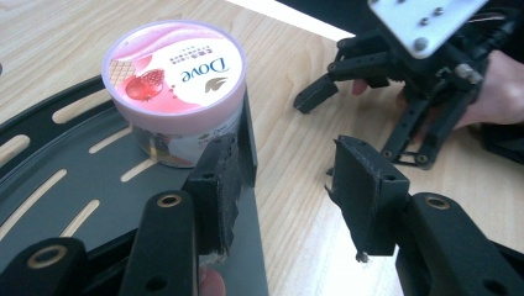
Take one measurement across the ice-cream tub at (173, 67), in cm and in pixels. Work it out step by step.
Actual span ≈ 9.2 cm
Opposite edges: (128, 119), (241, 49)
Span in the image = √((241 - 128)² + (119 - 49)²) = 133 px
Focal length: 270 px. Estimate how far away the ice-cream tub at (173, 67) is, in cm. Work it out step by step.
Depth = focal length · actual span / span in the image = 270 · 9.2 / 133 = 18.7 cm
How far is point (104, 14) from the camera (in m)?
0.32
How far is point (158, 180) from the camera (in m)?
0.21
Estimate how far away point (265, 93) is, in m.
0.28
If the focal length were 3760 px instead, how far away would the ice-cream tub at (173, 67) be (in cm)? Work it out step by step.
Depth = focal length · actual span / span in the image = 3760 · 9.2 / 133 = 260.1 cm
